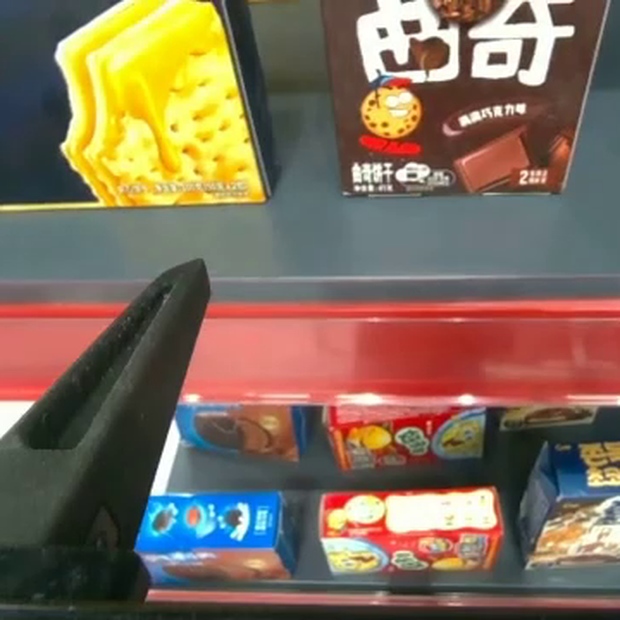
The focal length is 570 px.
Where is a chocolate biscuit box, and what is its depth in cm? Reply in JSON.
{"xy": [460, 95], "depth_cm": 18.6}
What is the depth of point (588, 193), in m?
0.219
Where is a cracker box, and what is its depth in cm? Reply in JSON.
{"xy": [90, 104], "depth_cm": 19.3}
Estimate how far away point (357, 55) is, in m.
0.175
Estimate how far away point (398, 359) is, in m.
0.193
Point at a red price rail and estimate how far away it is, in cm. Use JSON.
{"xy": [417, 352], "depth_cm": 19.1}
